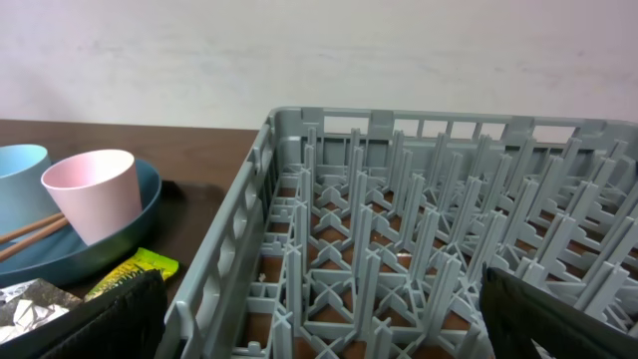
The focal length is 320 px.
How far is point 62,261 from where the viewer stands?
0.862ft

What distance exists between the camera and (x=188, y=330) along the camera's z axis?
0.175 metres

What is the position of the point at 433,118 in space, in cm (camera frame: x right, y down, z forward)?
(15.8, -8.1, 43.6)

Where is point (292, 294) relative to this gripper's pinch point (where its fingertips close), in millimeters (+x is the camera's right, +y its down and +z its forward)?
(-17, 51, 142)

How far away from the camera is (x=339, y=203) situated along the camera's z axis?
0.403 meters

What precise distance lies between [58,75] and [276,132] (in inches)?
18.96

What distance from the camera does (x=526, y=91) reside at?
0.552 metres

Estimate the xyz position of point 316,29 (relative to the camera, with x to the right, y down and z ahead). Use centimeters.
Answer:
(0.1, -24.3, 52.7)

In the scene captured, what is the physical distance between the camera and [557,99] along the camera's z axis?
0.555m

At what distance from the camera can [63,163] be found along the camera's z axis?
0.314 meters

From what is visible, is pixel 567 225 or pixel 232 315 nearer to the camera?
pixel 232 315

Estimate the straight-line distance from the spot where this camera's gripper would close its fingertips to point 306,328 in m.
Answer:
0.182

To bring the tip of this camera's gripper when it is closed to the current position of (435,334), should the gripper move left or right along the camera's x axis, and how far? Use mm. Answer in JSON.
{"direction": "right", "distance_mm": 91}

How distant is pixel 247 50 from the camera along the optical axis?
55.3cm

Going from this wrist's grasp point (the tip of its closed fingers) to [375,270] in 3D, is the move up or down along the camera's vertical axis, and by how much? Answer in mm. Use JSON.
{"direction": "down", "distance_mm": 31}

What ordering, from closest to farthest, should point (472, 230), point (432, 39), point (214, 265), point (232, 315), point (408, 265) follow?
point (214, 265)
point (232, 315)
point (408, 265)
point (472, 230)
point (432, 39)

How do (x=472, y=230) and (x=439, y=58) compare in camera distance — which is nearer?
(x=472, y=230)

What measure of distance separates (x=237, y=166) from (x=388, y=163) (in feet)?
0.755

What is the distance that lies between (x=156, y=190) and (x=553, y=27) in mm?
622

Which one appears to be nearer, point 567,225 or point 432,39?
point 567,225

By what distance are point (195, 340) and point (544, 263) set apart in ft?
1.016

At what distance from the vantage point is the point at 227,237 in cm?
24.5

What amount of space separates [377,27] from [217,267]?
45.1cm

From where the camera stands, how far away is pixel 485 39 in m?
0.515

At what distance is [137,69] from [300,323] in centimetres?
55.4

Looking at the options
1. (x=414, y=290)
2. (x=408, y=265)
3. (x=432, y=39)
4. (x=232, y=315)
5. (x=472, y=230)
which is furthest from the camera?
(x=432, y=39)

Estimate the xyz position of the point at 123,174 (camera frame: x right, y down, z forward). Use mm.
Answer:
(-181, -4, 302)
